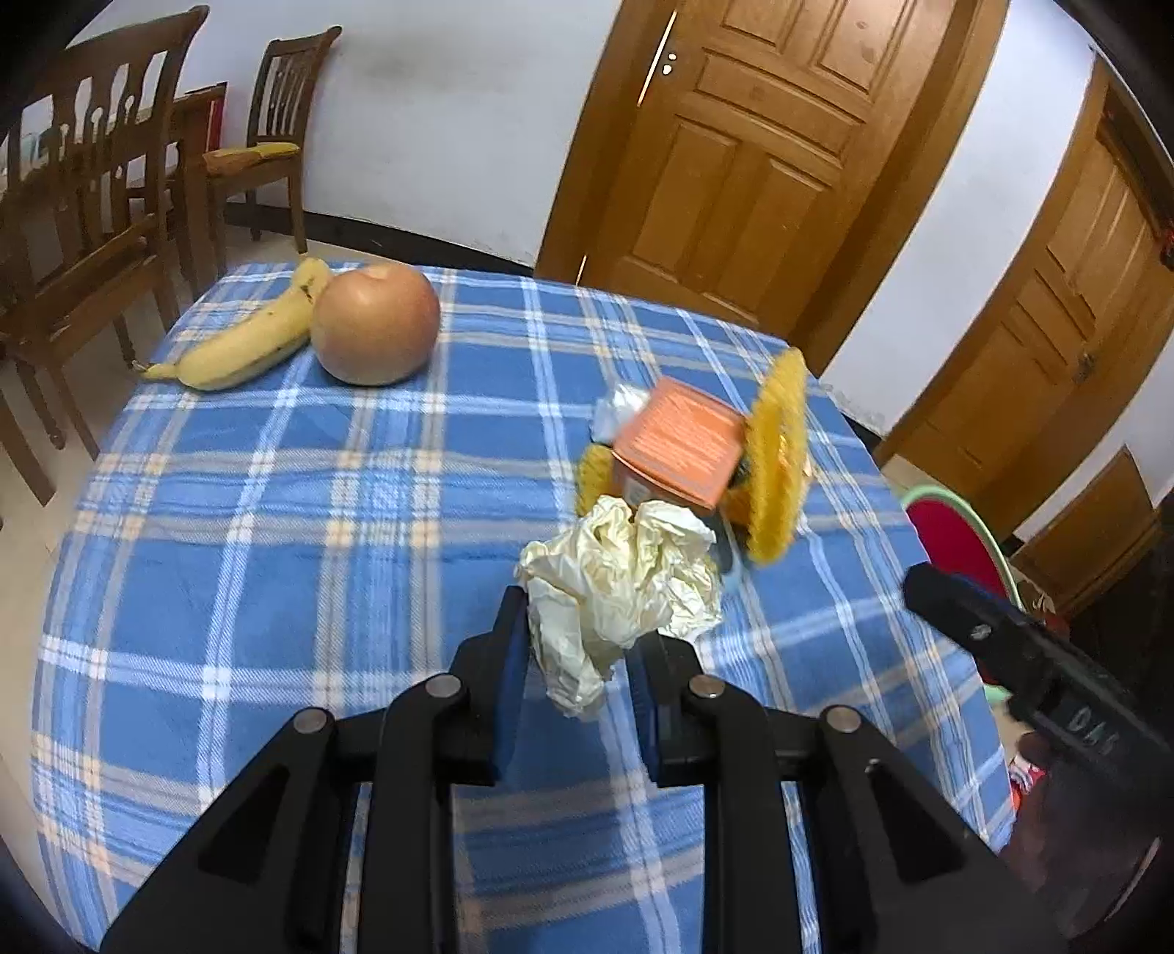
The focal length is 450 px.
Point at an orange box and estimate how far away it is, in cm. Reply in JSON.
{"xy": [679, 452], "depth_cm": 17.1}
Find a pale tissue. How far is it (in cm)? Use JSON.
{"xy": [609, 581], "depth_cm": 9.9}
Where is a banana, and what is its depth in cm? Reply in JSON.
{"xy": [246, 349], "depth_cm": 18.6}
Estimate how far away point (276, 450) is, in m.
0.181
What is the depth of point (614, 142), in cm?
107.0
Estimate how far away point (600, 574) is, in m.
0.099
